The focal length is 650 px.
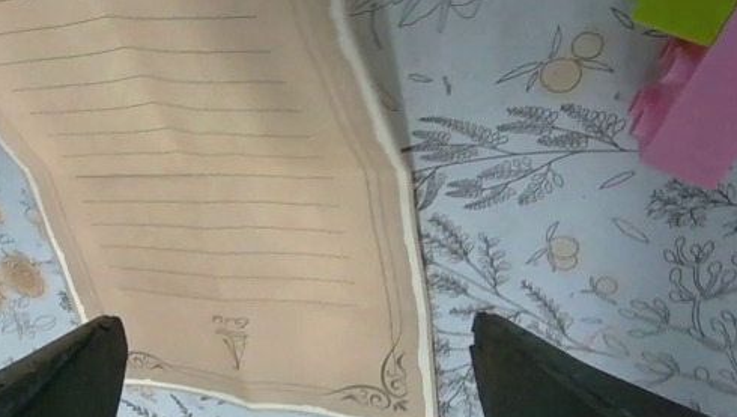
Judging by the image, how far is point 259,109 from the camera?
0.24 meters

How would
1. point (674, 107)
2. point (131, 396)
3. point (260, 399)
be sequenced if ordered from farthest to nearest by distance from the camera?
point (131, 396) > point (260, 399) > point (674, 107)

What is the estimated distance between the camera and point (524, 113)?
0.698ft

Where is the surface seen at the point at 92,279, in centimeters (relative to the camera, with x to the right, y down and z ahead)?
(-13.7, 3.5, 31.0)

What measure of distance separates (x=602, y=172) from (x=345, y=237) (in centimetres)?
9.4

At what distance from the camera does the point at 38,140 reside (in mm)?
277

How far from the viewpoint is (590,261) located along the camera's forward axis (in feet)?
0.75

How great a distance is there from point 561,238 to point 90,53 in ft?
0.62

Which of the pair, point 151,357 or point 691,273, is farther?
point 151,357

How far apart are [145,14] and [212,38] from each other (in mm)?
28

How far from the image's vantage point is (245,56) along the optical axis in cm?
23.0

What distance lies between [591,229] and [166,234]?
6.81 inches

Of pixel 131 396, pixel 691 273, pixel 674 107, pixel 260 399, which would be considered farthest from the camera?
pixel 131 396

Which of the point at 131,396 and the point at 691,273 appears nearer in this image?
the point at 691,273

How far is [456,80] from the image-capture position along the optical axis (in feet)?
0.70

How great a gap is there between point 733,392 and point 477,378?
140 mm

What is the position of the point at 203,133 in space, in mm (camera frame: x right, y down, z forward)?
(-64, -29, 250)

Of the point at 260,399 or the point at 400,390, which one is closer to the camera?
the point at 400,390

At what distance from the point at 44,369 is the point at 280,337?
194 mm

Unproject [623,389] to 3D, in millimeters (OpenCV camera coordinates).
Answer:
(38, 27, 100)

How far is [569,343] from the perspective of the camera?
24.8 centimetres

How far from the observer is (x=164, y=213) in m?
0.28

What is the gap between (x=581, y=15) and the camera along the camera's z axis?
19.5 centimetres
